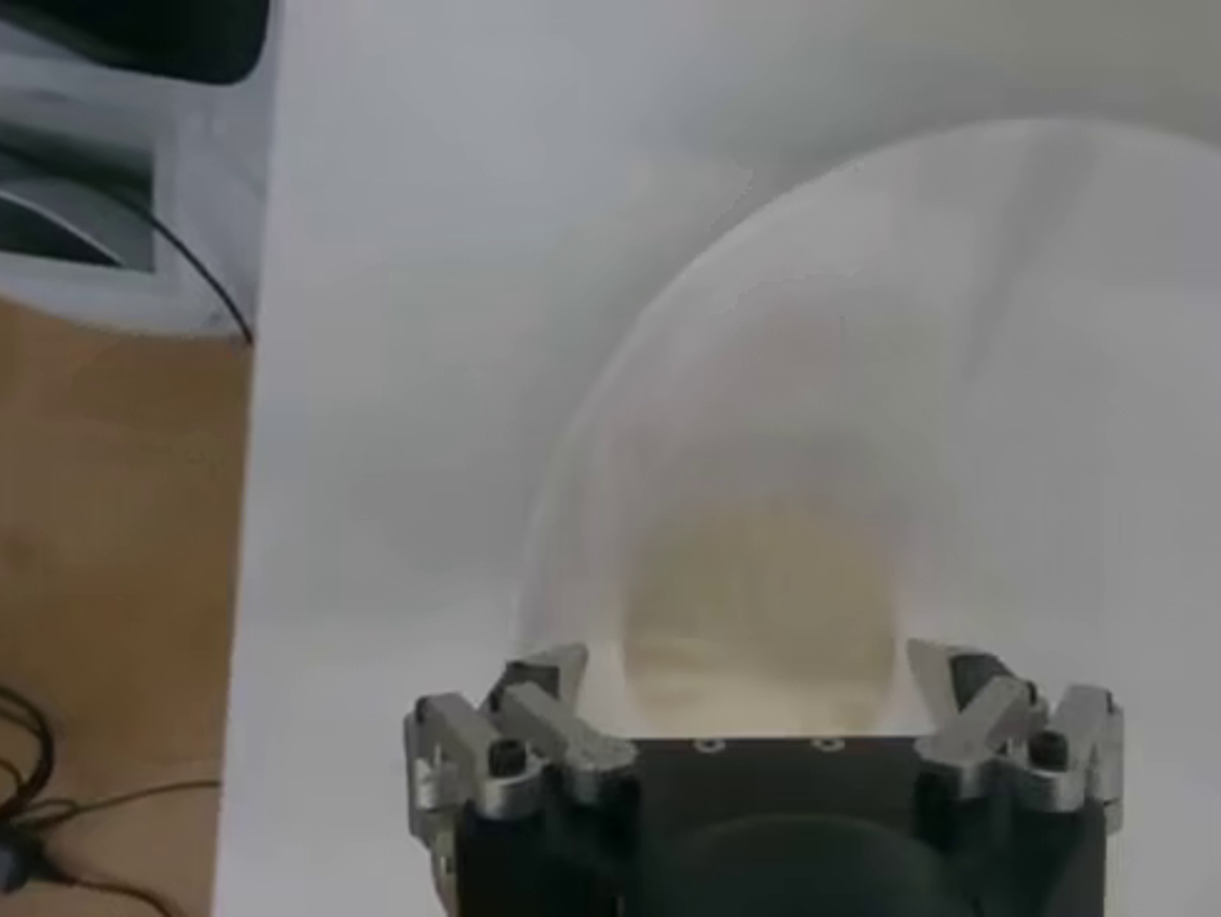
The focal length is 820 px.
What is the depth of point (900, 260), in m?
0.235
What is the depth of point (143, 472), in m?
0.953
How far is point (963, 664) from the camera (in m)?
0.204
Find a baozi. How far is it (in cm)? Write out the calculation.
Position in the image: (751, 586)
Edge pixels: (624, 616), (893, 616)
Size in the image = 893 − 624 = 269 px
Actual size ≈ 8.3 cm
Depth = focal length × actual size ÷ size in the image = 820 × 8.3 ÷ 269 = 25.3 cm
